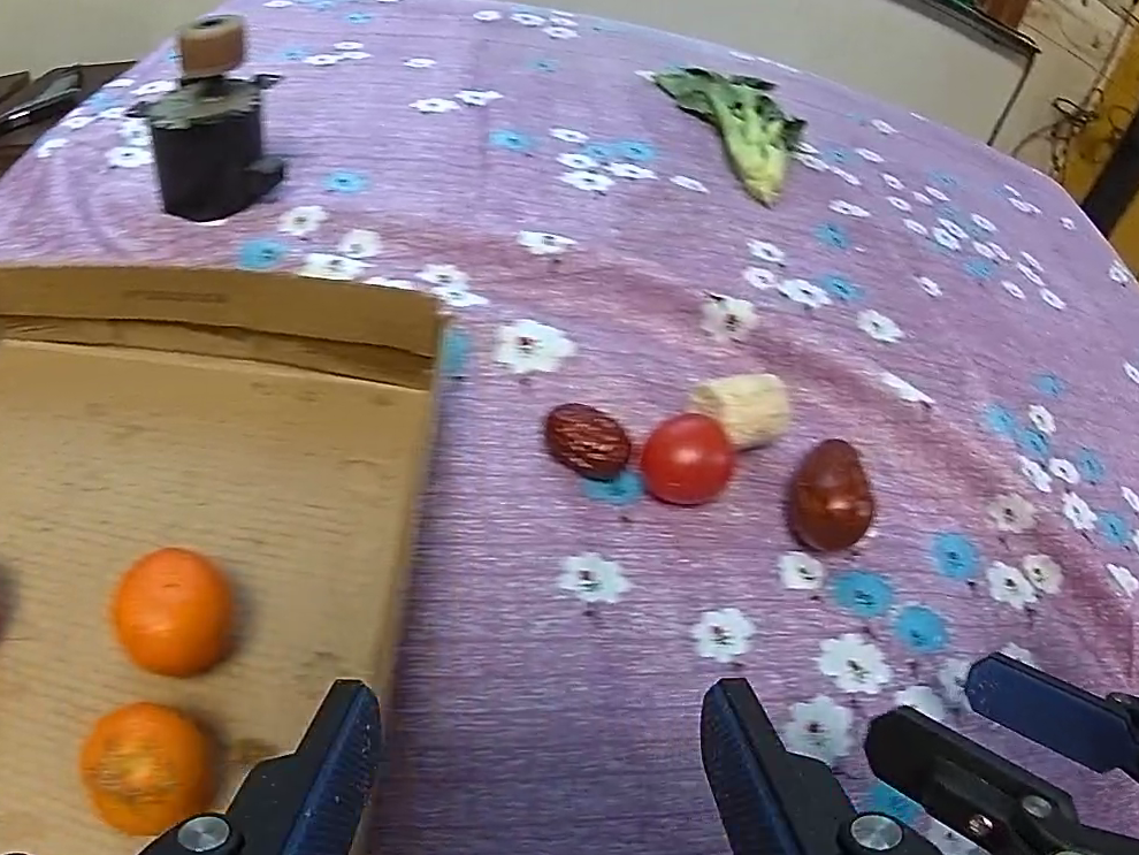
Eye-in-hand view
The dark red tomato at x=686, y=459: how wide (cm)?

From the image, the width of the dark red tomato at x=686, y=459 is estimated at 3.2 centimetres.

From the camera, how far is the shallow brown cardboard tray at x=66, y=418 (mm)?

Measured from the camera, the shallow brown cardboard tray at x=66, y=418 is 213 millimetres away.

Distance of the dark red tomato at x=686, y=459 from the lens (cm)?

From the lens, the dark red tomato at x=686, y=459 is about 22.5 centimetres away.

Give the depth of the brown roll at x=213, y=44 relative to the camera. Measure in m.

Along the camera's viewing axis, the brown roll at x=213, y=44 is 0.238 metres out.

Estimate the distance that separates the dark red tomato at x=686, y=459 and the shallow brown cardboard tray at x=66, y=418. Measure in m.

As the crow flies, the dark red tomato at x=686, y=459 to the shallow brown cardboard tray at x=66, y=418 is 0.218 metres.

